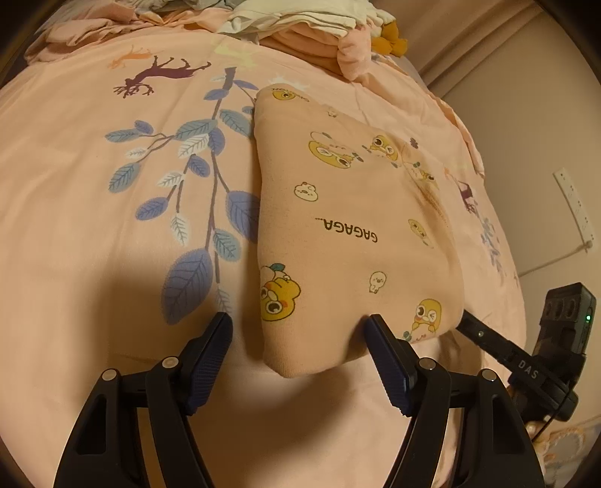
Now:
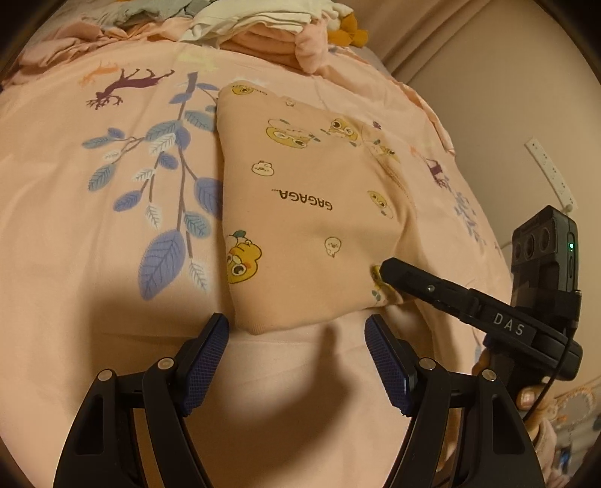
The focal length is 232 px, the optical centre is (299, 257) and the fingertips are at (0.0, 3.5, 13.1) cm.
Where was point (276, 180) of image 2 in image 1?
[320, 207]
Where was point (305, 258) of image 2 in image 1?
[346, 295]
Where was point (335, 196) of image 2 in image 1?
[380, 226]
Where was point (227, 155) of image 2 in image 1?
[266, 171]
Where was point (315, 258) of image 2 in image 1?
[357, 295]
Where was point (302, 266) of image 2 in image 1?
[341, 304]
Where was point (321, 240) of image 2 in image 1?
[366, 276]
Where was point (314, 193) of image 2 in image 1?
[359, 223]
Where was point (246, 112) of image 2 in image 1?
[288, 121]
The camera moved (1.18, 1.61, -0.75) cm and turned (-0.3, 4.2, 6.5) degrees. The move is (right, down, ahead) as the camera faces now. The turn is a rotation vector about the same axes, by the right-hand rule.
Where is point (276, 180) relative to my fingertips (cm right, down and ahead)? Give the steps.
Match in image 1: (320, 207)
Lens distortion: too large to triangulate
Depth ≈ 12.2 cm
Right of the camera ≈ -1.3 cm
Down from the camera ≈ -4.2 cm
Offset = (right, down, depth) - fingertips = (-1.3, -4.2, 12.2) - (0.0, 3.5, 13.1) = (-1.3, -7.7, -0.9) cm
Is that point where the fingertips would close? no
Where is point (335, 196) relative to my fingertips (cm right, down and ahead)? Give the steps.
Match in image 1: (380, 226)
Lens distortion: small
Corrected for the turn = (380, 226) rotated by (0.3, -4.2, -6.5) degrees = (357, 218)
Shift in x = 357 - 335 = 22 px
Pixels from centre = 357 - 299 = 58 px
Depth = (focal length × move right - pixels from centre × move ahead) / shift = (232 × 1.18 - 58 × (-0.75)) / 22 = (273.76 - (-43.5)) / 22 = 317.26 / 22 = 14.4 cm
Right of the camera ≈ 2.4 cm
Down from the camera ≈ -3.9 cm
Offset = (right, down, depth) - fingertips = (2.4, -3.9, 14.4) - (0.0, 3.5, 13.1) = (2.4, -7.4, 1.3) cm
Is that point where the fingertips would close? no
